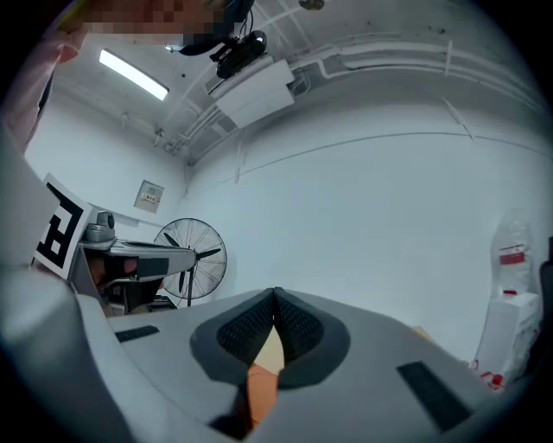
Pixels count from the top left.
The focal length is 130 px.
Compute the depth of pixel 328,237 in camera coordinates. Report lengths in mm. around 836 millimeters
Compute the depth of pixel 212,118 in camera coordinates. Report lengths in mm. around 1568 millimeters
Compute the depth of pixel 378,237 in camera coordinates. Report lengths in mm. around 678 millimeters
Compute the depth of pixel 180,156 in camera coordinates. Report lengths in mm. around 2198 millimeters
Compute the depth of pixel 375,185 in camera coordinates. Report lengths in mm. around 755 millimeters
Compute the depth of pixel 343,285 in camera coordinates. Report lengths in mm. around 707 millimeters
